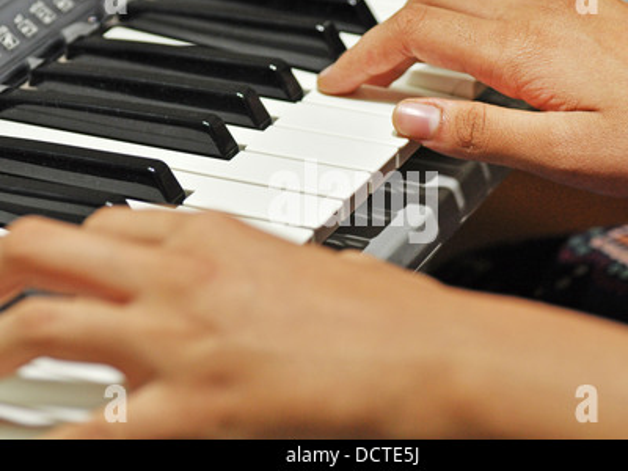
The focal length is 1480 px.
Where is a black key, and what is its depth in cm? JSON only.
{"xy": [156, 91], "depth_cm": 52.2}
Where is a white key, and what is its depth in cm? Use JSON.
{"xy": [256, 223], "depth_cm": 46.4}
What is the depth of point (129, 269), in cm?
38.5
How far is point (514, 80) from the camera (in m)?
0.524
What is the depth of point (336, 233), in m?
0.480
